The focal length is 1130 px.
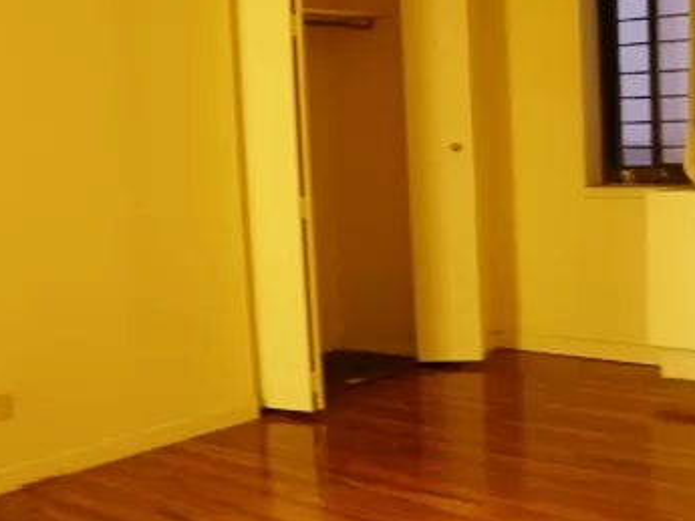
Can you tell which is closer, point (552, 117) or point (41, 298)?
point (41, 298)

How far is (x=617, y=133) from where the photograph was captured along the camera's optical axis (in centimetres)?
527

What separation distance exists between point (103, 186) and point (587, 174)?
91.4 inches

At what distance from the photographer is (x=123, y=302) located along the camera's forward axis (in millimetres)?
4095

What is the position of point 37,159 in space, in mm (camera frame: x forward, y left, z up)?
(3794, 990, 327)

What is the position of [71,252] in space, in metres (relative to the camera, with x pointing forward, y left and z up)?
(3.91, 0.91, 0.03)

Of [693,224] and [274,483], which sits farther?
[693,224]

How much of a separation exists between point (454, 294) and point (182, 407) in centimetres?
144

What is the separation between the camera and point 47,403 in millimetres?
3890

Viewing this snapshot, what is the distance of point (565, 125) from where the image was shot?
5.27m

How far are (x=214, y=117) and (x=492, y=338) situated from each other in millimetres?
1926

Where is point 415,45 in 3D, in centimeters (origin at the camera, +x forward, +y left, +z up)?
(510, -31, 98)

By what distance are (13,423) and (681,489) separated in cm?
211

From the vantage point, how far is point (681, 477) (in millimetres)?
3472

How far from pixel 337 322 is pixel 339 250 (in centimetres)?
37

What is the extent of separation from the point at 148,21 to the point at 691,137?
87.0 inches

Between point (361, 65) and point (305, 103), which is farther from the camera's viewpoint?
point (361, 65)

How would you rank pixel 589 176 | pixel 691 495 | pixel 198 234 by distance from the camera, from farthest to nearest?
pixel 589 176 → pixel 198 234 → pixel 691 495

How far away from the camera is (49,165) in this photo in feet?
12.6

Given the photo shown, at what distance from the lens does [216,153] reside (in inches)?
173

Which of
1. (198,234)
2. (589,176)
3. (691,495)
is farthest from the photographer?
(589,176)

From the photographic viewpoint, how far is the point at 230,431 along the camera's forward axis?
4.40 m

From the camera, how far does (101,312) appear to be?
13.2 ft
